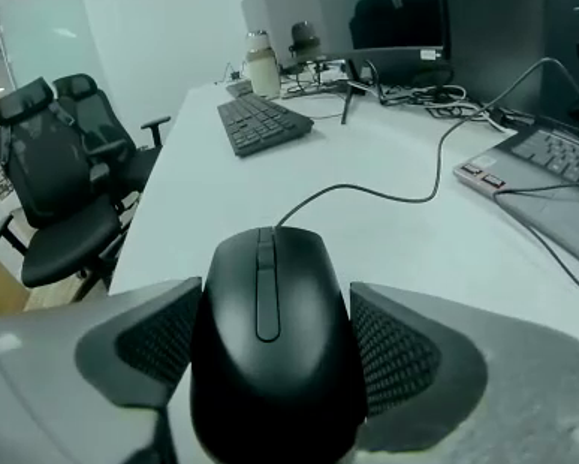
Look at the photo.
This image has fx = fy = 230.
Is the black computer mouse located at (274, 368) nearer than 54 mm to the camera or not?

no

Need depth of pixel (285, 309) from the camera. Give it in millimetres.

83 mm

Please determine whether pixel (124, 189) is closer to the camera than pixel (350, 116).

no

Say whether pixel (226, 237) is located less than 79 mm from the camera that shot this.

no

